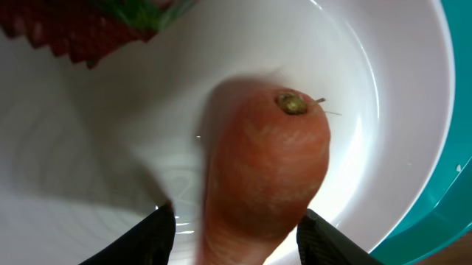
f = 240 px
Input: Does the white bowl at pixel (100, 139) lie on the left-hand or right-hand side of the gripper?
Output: left
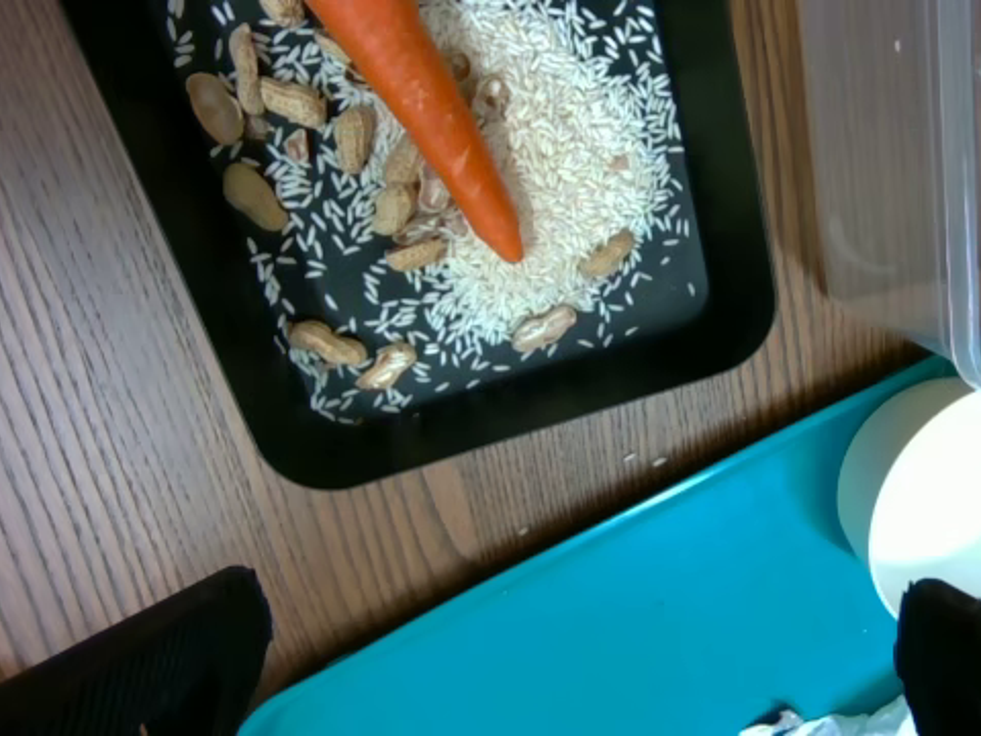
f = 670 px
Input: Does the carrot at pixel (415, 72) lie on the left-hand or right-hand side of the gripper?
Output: left
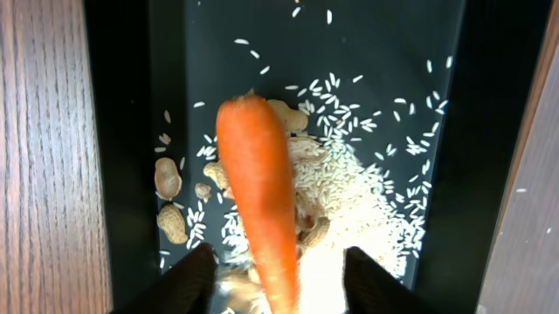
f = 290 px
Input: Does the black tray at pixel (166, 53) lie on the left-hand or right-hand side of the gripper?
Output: left
